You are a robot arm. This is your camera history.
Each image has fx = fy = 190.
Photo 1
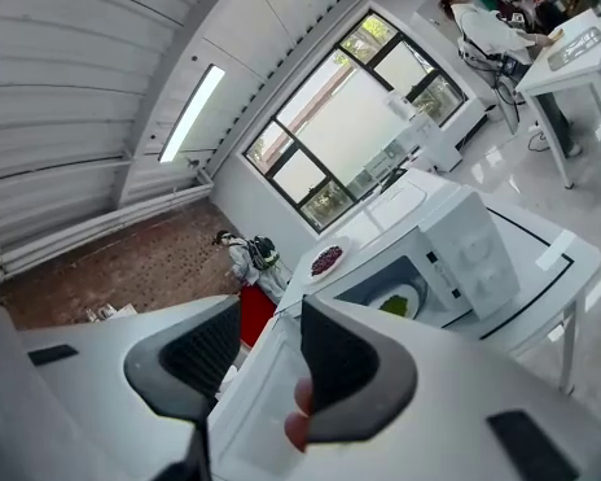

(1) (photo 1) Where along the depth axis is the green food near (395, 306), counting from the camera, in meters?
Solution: ~0.48 m
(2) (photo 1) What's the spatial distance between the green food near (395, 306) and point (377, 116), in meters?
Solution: ~3.27 m
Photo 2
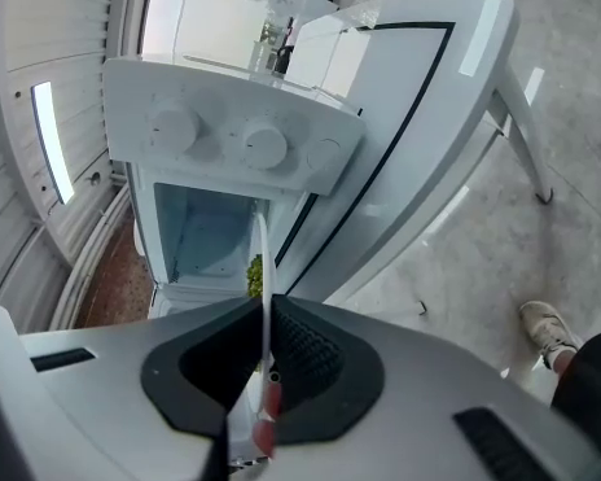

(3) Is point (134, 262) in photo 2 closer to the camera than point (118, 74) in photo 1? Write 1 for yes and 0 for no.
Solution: 0
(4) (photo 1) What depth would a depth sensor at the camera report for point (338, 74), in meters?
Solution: ~2.53 m
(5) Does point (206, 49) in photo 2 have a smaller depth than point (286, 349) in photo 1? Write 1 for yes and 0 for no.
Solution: 0
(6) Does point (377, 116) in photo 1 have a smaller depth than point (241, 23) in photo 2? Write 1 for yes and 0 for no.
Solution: 0
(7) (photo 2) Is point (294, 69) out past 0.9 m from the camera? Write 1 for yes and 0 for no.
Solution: 0
